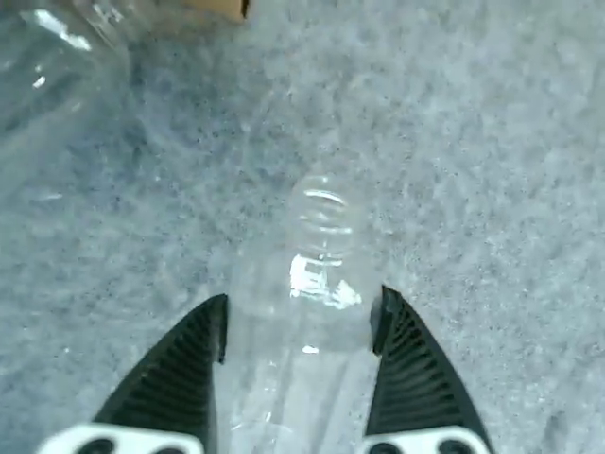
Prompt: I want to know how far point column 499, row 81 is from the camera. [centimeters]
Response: Approximately 18.6 cm.

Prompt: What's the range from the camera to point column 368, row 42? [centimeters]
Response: Its depth is about 17.3 cm.

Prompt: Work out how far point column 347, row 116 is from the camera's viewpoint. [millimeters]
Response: About 174 mm from the camera.

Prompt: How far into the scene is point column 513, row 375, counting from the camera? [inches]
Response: That's 8.0 in.

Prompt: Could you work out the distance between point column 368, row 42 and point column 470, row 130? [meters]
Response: roughly 0.058 m

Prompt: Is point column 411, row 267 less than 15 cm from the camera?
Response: No.

